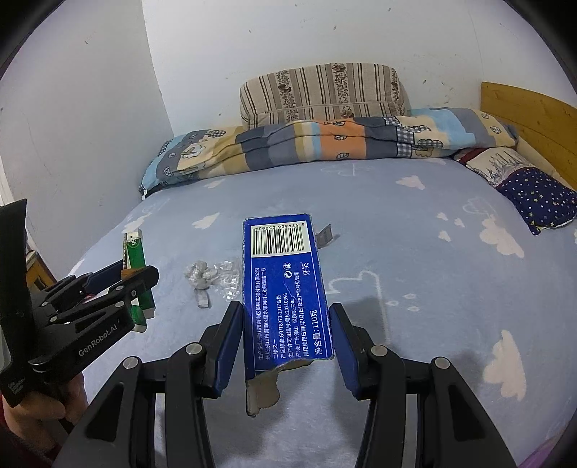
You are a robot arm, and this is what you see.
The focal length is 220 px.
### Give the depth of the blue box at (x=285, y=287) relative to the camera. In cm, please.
11.6 cm.

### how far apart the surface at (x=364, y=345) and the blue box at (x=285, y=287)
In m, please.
0.053 m.

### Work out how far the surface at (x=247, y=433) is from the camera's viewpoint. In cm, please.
17.2 cm.

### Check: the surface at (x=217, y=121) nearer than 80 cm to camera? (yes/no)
No.

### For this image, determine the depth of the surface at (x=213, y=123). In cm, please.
109.6 cm.

